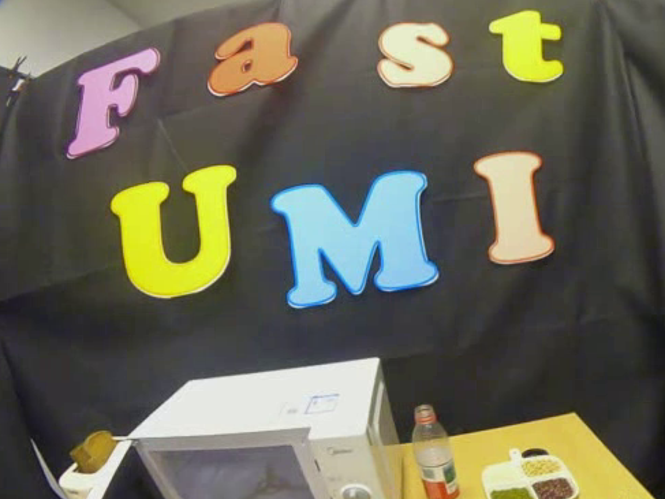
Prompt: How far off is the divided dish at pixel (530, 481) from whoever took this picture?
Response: 56cm

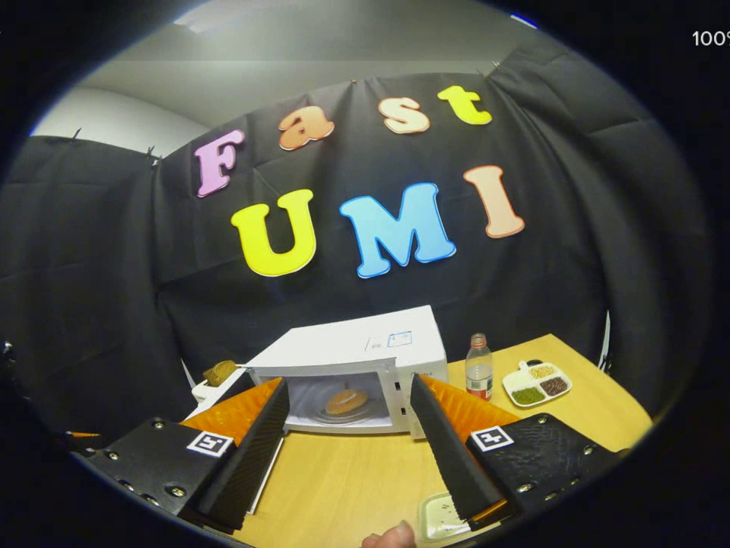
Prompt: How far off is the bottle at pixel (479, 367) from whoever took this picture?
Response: 40cm

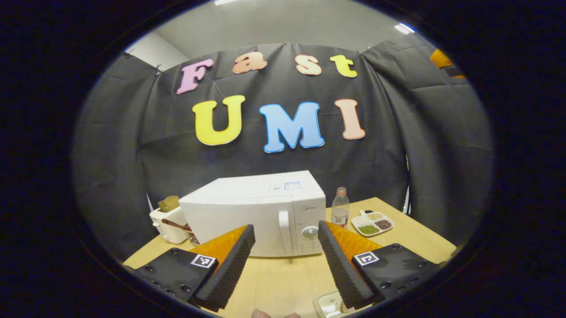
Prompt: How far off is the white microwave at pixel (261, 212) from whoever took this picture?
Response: 33cm

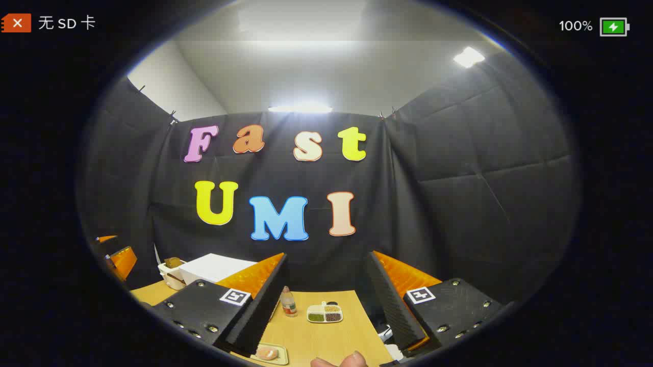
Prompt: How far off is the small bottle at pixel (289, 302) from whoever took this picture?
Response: 48cm

